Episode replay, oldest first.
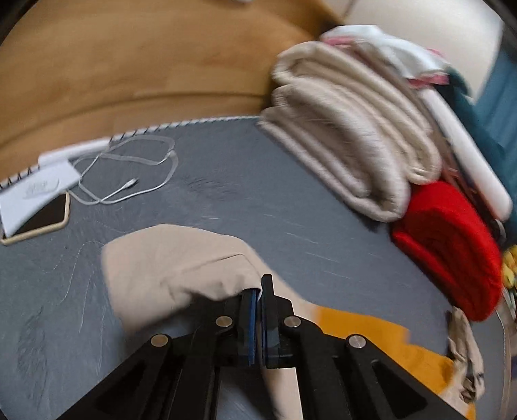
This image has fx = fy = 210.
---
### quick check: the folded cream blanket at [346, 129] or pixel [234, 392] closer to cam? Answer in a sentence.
It's pixel [234, 392].

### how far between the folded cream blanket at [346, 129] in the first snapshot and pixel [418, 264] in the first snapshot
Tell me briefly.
Somewhere around 18.4in.

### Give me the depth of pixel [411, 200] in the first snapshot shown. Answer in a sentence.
The camera is 19.1in from pixel [411, 200] in the first snapshot shown.

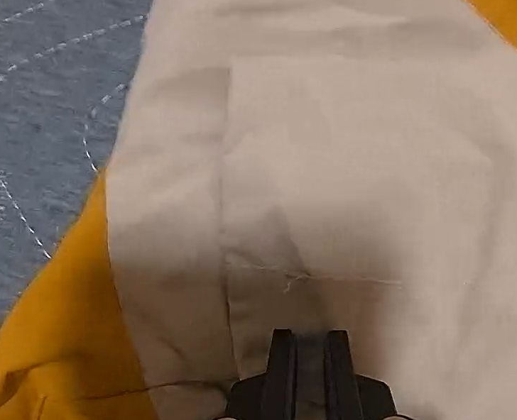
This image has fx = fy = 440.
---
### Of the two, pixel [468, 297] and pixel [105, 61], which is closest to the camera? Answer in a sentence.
Pixel [468, 297] is closer to the camera.

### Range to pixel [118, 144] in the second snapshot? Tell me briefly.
About 5.2in.

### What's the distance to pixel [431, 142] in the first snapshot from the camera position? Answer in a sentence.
I'd say 16.7in.

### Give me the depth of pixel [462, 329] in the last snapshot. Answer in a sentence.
The depth is 4.7in.

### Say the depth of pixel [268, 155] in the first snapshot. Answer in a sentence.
Its depth is about 23.0in.

